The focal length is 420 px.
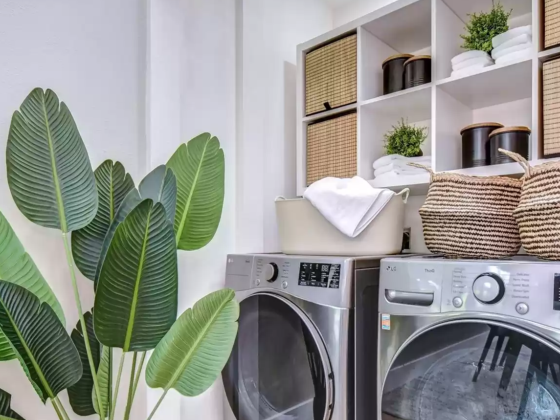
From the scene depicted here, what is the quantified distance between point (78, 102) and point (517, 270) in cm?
151

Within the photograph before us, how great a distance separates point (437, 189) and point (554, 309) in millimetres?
531

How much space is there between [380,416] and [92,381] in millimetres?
879

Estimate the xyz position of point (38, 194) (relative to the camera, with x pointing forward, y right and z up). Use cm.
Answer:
(118, -64, 4)

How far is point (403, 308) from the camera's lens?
3.90 feet

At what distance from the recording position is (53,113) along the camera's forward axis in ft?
4.01

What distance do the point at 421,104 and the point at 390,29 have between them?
38 centimetres

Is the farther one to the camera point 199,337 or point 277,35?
point 277,35

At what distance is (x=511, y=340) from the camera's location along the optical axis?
964 mm

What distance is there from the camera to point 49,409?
1421 millimetres

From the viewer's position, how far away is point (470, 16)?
68.7 inches

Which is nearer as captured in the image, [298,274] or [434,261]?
[434,261]

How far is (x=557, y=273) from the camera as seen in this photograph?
928 millimetres

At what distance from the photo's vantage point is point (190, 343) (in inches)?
42.4

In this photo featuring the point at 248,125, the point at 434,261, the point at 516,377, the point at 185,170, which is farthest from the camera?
the point at 248,125

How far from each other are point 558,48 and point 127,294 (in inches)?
57.7

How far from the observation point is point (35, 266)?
1.26m

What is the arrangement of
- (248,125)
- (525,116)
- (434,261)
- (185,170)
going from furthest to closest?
1. (248,125)
2. (525,116)
3. (185,170)
4. (434,261)

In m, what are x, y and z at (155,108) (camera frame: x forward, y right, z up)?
(1.70, -0.48, 0.39)

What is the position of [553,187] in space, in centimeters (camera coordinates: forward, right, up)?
(106, 71, 6)

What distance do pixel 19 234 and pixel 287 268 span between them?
87 centimetres

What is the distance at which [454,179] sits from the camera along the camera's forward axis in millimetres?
1299

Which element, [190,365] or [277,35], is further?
[277,35]
